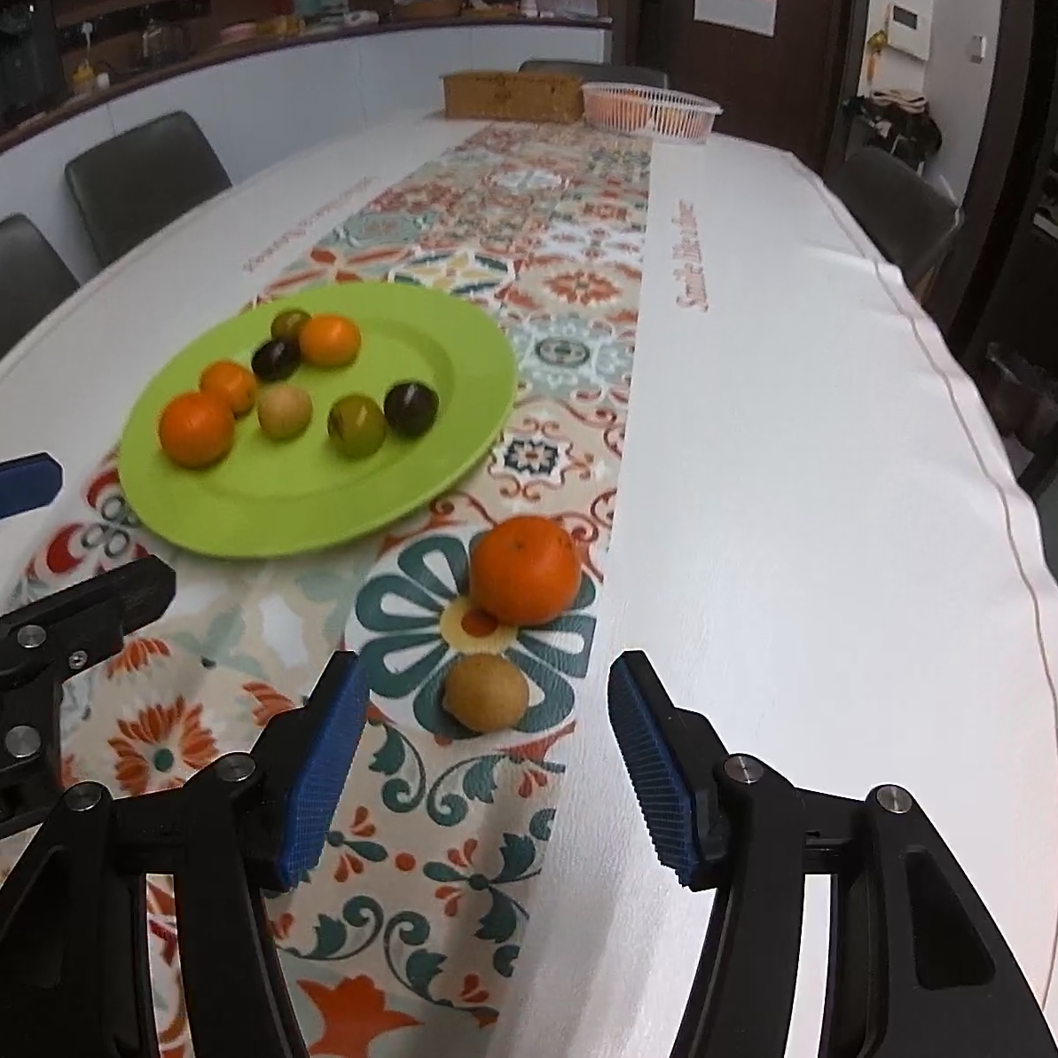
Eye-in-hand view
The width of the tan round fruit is 2.8 cm.
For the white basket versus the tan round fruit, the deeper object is the white basket.
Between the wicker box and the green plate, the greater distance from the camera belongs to the wicker box.
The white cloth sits 26.9 cm from the camera.
